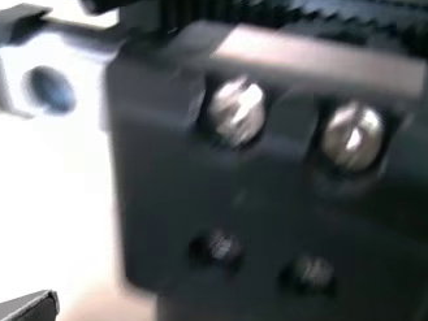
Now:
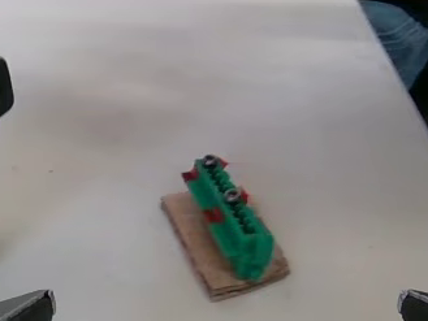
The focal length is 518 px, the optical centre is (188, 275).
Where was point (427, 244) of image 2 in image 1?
out of view
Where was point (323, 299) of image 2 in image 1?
out of view
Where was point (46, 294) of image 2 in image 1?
on the gripper
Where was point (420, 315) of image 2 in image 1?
on the gripper
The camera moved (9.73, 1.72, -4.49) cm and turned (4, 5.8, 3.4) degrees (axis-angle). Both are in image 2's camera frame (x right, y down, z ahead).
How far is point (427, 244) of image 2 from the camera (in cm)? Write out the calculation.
In image 1: out of view, so can't triangulate
Depth ≈ 16.5 cm
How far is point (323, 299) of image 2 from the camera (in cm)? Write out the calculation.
In image 1: out of view, so can't triangulate
Depth ≈ 14.6 cm
